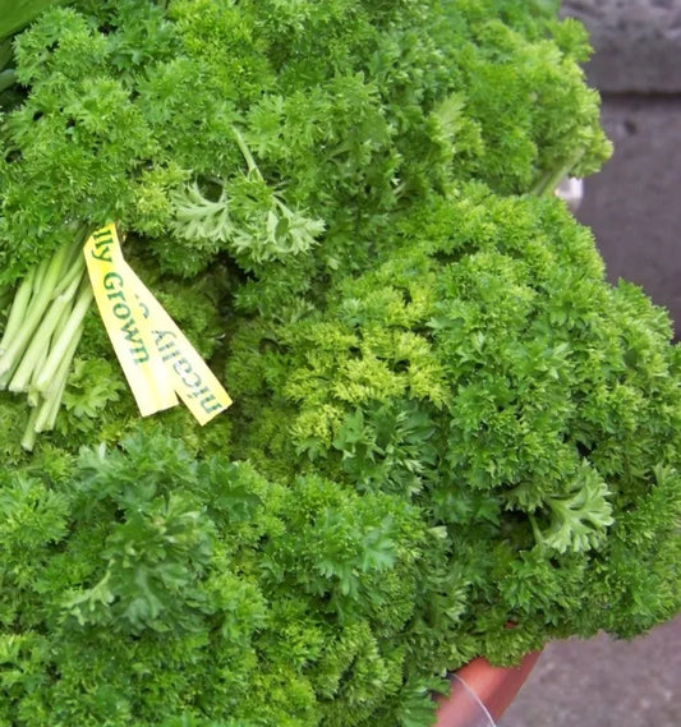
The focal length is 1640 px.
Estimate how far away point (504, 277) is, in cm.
71.2
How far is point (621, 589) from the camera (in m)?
0.70
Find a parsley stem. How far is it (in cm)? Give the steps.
Pixel: (41, 340)
Edge pixels: (14, 391), (77, 279)
Size in pixels = √((77 - 14)² + (391 - 279)²) = 129 px
True size ≈ 5.4 cm
Depth = focal length × true size / size in pixels = 1640 × 5.4 / 129 = 68.7 cm
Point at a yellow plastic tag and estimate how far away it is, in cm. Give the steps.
Pixel: (148, 337)
Edge pixels: (90, 238), (202, 422)
Size in pixels = √((202 - 90)² + (422 - 238)²) = 215 px
True size ≈ 9.2 cm
Depth = focal length × true size / size in pixels = 1640 × 9.2 / 215 = 70.2 cm
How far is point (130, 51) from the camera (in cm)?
69.5
